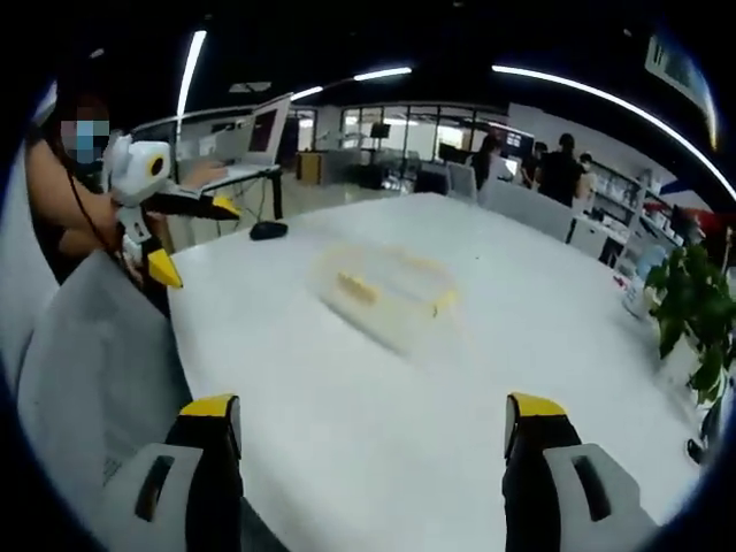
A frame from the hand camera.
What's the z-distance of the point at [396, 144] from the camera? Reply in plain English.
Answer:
Looks like 4.70 m.
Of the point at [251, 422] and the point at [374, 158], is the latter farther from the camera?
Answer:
Yes
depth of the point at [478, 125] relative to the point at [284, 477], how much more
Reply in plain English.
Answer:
My estimate is 3.77 m.
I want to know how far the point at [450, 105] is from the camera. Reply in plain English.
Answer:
It's about 3.98 m away.
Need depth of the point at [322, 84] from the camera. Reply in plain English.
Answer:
Depth: 3.88 m.
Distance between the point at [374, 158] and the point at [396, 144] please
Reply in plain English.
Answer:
About 0.60 m apart.
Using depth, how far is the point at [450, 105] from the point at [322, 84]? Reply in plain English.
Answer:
They're about 2.76 m apart.
